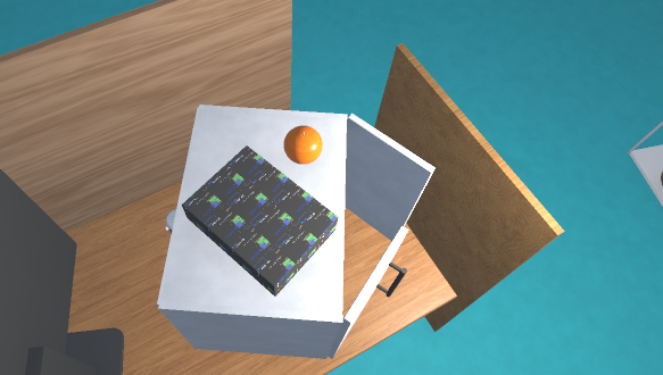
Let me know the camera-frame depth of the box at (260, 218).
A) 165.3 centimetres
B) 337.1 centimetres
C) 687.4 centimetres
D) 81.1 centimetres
D) 81.1 centimetres
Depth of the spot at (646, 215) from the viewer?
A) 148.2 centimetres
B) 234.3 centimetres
B) 234.3 centimetres
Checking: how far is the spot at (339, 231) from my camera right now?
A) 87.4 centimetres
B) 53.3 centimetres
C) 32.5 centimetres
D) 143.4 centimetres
A) 87.4 centimetres
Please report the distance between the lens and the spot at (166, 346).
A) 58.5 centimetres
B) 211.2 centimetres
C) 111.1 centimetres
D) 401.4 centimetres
C) 111.1 centimetres
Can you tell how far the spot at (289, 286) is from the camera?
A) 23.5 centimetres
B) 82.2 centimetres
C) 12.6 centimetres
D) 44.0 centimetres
B) 82.2 centimetres
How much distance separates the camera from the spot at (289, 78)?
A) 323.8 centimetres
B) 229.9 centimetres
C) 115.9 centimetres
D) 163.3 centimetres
D) 163.3 centimetres
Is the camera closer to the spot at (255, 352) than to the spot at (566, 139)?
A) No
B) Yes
B) Yes
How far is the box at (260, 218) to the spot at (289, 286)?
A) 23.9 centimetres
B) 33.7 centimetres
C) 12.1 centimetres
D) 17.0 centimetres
C) 12.1 centimetres
